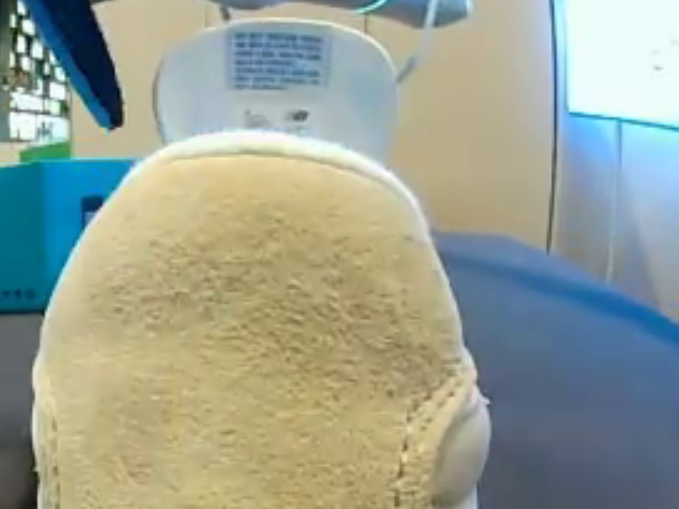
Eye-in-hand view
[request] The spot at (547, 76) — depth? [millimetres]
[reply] about 2060 millimetres
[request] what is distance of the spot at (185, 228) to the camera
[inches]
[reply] about 2.9 inches
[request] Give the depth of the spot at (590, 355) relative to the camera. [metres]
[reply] about 0.379 metres
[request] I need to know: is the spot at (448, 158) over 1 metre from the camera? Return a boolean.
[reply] true
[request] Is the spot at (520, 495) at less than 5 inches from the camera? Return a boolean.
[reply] false
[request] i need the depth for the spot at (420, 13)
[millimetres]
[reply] about 438 millimetres
